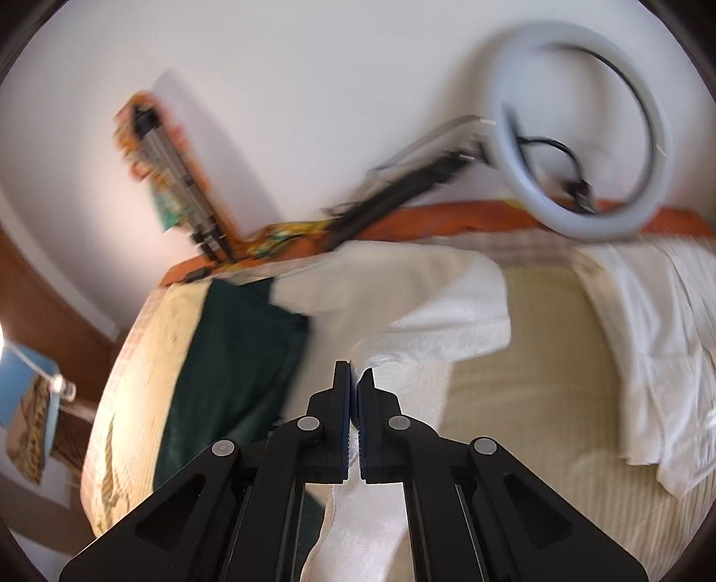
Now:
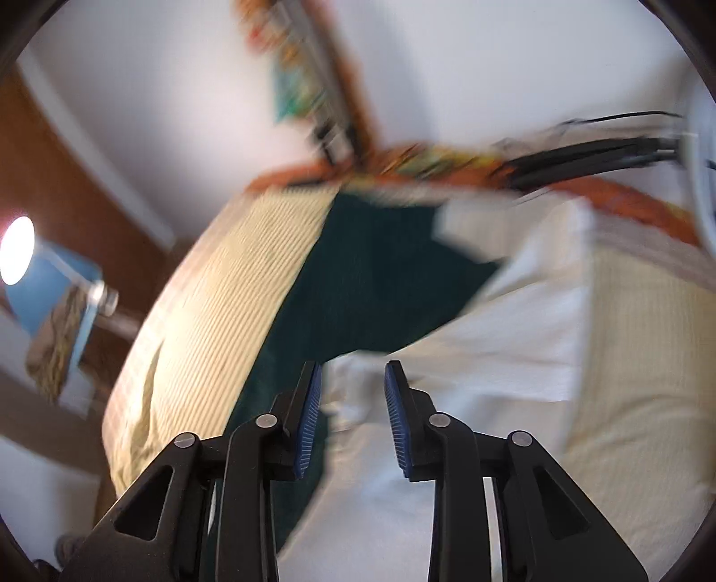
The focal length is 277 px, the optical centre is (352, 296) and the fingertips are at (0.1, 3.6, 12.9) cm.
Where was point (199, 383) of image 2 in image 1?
[140, 438]
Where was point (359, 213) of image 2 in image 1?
[224, 294]
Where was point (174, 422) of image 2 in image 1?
[129, 471]
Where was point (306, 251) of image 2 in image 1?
[193, 331]
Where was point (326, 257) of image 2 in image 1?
[204, 334]
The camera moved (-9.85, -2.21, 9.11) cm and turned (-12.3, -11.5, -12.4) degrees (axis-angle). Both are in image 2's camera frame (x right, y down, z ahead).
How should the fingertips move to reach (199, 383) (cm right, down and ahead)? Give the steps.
Match in image 1: (140, 438)
Lens distortion: too large to triangulate
Depth by eye: about 25.5 cm
Right of the camera: about -16.6 cm
Down from the camera: about 9.4 cm
From the fingertips = (right, down, depth) - fingertips = (-16.6, 9.4, 25.5) - (0.1, 3.6, 12.9) = (-16.7, 5.8, 12.6) cm
Is that point where the fingertips would close? no
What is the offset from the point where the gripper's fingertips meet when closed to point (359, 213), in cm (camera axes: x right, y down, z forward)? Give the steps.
Match in image 1: (224, 294)
Lens distortion: too large to triangulate
Depth by eye: about 27.8 cm
Right of the camera: about 0.6 cm
Down from the camera: about -8.6 cm
From the fingertips = (right, down, depth) - fingertips = (0.6, -8.6, 27.8) - (0.1, 3.6, 12.9) = (0.5, -12.2, 14.9) cm
Is that point where the fingertips would close? no
